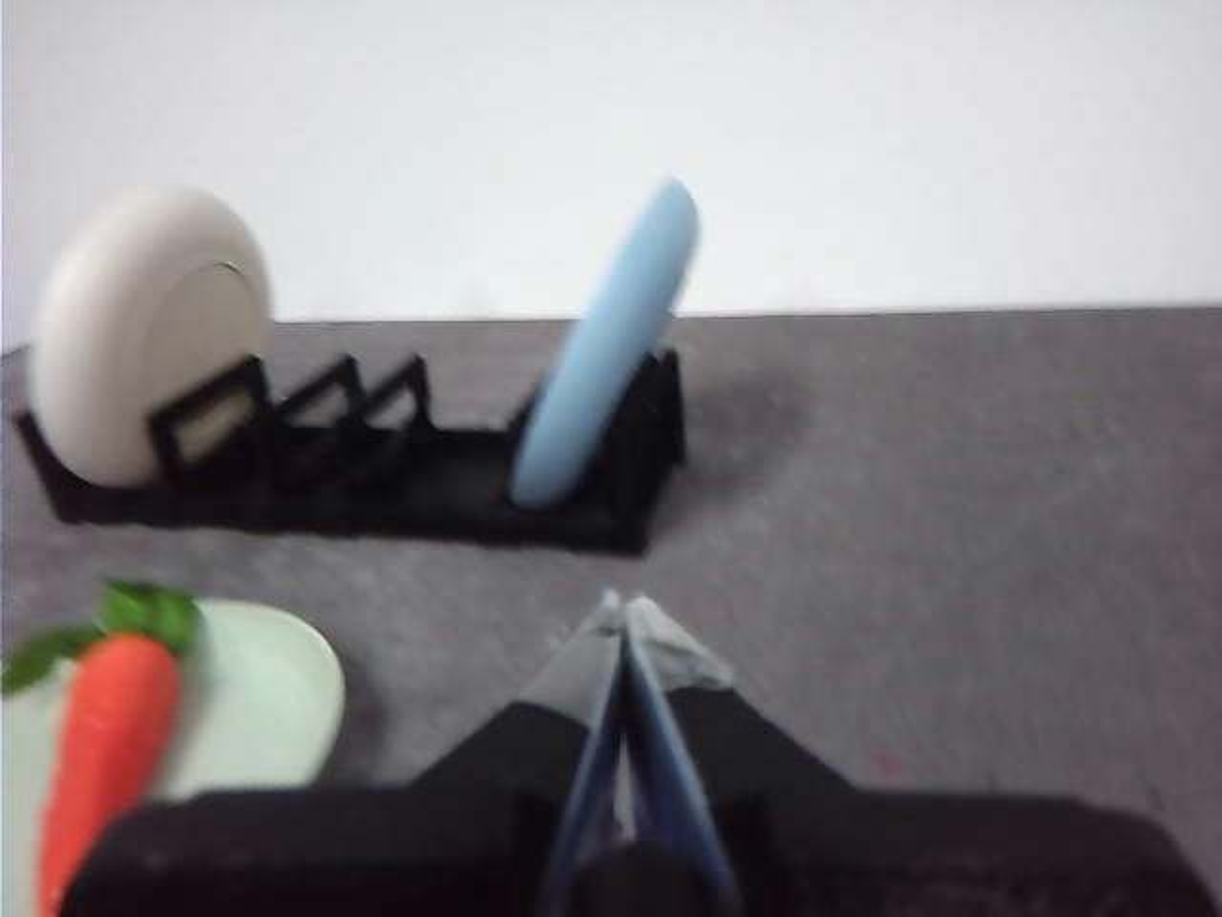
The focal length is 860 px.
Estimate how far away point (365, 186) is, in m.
0.82
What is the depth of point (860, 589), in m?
0.42
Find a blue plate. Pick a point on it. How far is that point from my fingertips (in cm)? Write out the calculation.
Where the fingertips would meet: at (625, 622), depth ≈ 13.4 cm
Blue plate: at (608, 344), depth ≈ 39.5 cm
Ahead = object depth − fingertip depth = 39.5 − 13.4 = 26.1 cm
Right of the fingertips ≈ -0.8 cm
Down from the fingertips ≈ -7.7 cm
Total distance = √(ahead² + right² + down²) = √(26.1² + (-0.8)² + (-7.7)²) = 27.2 cm
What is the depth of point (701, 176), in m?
0.75
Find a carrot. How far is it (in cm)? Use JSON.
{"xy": [104, 757], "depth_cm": 32.7}
